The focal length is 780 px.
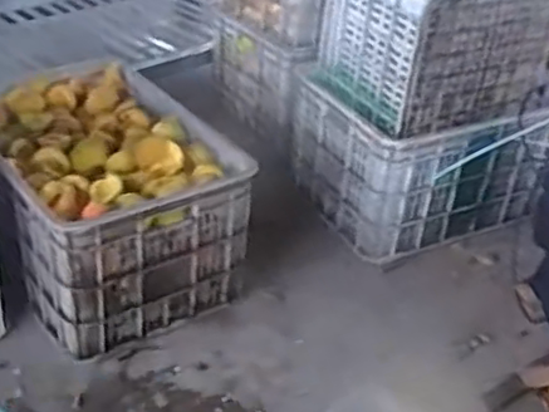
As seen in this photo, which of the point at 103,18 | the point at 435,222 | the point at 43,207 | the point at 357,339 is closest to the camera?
the point at 43,207

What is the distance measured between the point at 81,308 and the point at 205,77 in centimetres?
100.4

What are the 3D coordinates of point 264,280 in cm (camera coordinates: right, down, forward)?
(-1.9, 13.9, 145.1)

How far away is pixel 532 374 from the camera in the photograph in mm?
1274

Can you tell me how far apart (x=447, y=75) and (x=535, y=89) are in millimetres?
313

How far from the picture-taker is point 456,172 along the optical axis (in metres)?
1.540

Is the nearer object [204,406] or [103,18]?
[204,406]

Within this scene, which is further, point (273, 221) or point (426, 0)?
point (273, 221)

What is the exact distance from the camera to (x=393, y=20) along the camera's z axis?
56.66 inches

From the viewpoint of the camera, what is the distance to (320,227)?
1654mm

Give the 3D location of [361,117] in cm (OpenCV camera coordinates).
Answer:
(17.0, -17.4, 153.4)

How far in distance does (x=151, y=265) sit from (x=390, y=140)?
51.2 cm

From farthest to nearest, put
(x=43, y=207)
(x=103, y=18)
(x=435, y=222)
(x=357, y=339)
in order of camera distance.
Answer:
1. (x=103, y=18)
2. (x=435, y=222)
3. (x=357, y=339)
4. (x=43, y=207)

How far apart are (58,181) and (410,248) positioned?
736 mm

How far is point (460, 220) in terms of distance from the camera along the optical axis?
65.17 inches

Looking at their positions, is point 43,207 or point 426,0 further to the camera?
point 426,0

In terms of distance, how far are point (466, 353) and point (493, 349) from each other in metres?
0.051

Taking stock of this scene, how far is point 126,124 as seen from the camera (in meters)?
1.437

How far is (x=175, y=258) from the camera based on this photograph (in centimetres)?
127.9

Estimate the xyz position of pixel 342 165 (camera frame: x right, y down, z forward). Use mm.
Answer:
(139, -84, 1603)

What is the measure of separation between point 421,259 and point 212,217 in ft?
1.712

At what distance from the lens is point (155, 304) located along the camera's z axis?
1.321 metres

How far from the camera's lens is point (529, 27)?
1.520 meters
